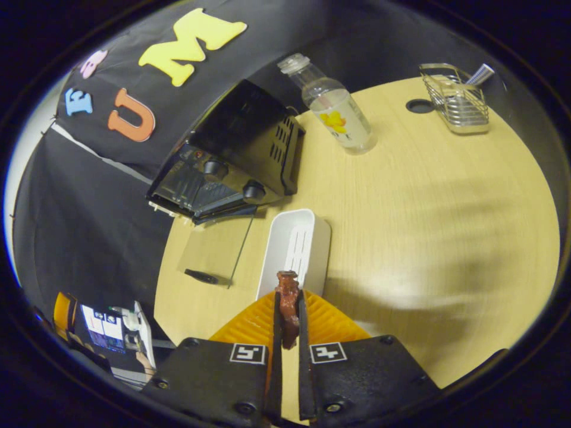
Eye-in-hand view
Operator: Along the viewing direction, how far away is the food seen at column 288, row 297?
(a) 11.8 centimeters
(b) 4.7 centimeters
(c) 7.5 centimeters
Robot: a
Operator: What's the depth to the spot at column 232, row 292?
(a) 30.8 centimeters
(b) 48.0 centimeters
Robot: a
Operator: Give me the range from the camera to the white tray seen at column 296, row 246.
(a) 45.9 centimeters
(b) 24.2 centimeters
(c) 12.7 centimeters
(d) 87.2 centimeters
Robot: b
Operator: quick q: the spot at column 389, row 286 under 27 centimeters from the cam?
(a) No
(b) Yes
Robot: b
